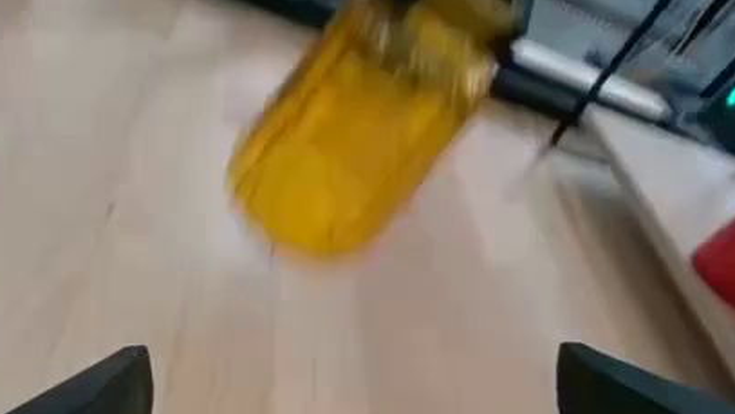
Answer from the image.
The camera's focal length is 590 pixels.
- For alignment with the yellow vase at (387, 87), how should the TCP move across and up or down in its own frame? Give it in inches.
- right: 0.7 inches and up: 1.9 inches
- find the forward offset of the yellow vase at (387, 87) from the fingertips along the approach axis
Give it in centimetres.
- 10.1 centimetres
